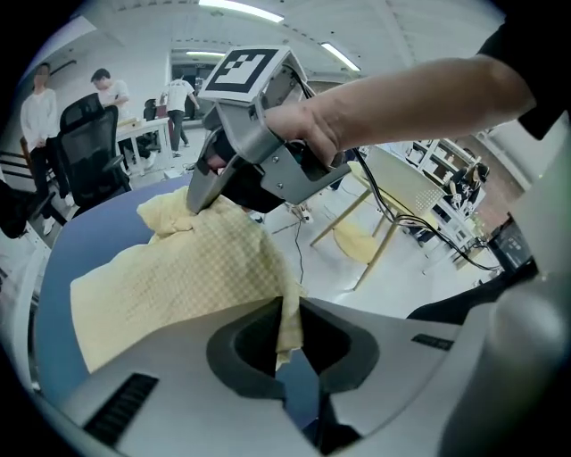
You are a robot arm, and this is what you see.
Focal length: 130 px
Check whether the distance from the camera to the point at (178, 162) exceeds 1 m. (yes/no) Yes.
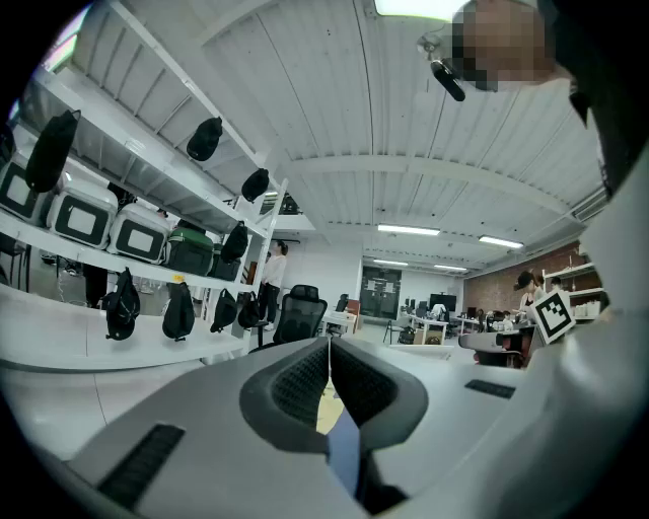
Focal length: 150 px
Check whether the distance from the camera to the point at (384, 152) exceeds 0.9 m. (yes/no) Yes.
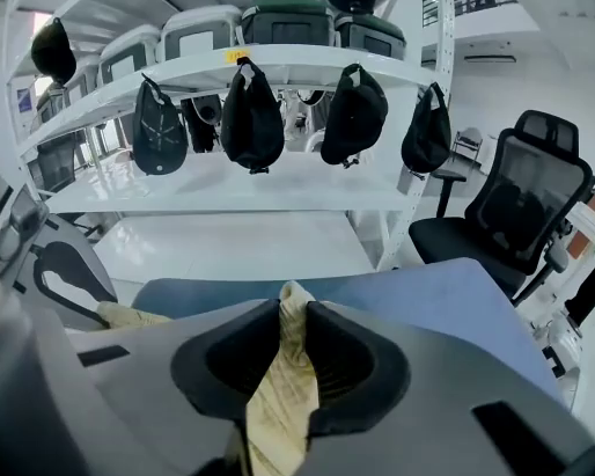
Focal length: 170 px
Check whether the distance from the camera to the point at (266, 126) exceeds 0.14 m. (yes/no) Yes.
